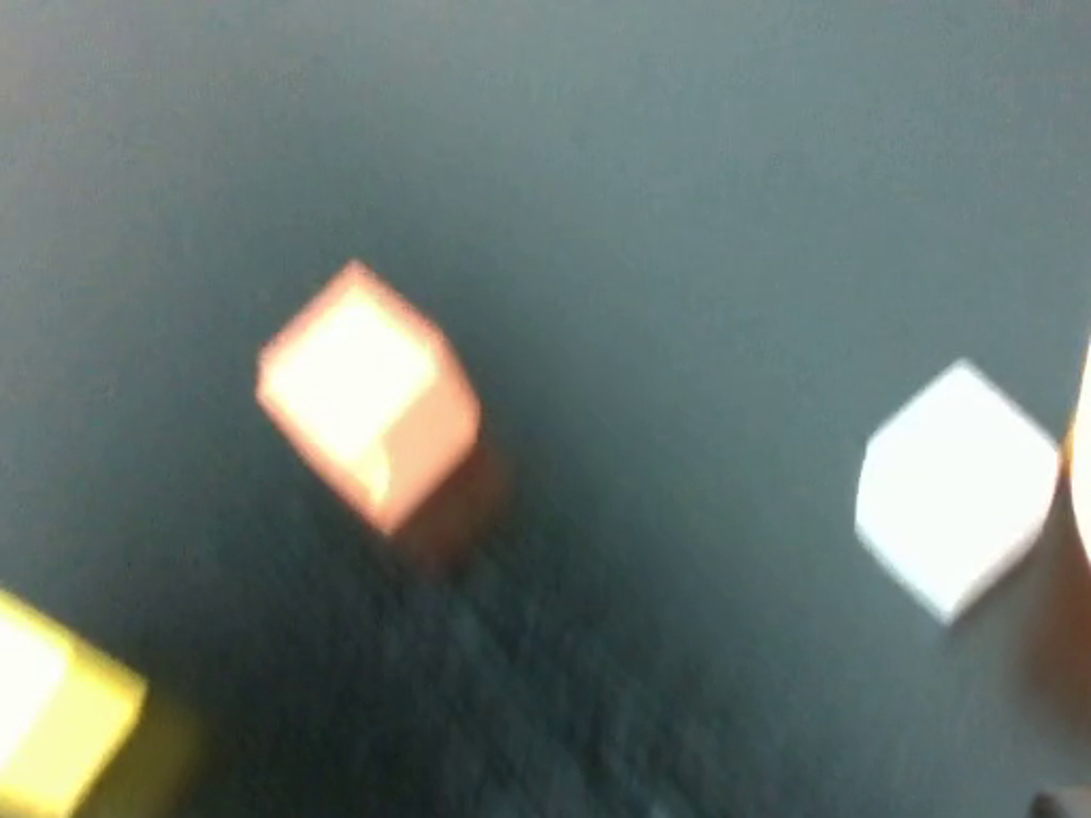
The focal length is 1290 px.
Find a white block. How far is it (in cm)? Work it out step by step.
Position in the image: (959, 467)
Endpoints: (882, 561), (1026, 416)
Size in pixels = √((1026 - 882)² + (561 - 416)²) = 204 px
Physical size ≈ 5.1 cm
Depth = focal length · physical size / size in pixels = 1290 · 5.1 / 204 = 32.2 cm
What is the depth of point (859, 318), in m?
0.354
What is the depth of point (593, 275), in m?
0.368
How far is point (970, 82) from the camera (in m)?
0.377
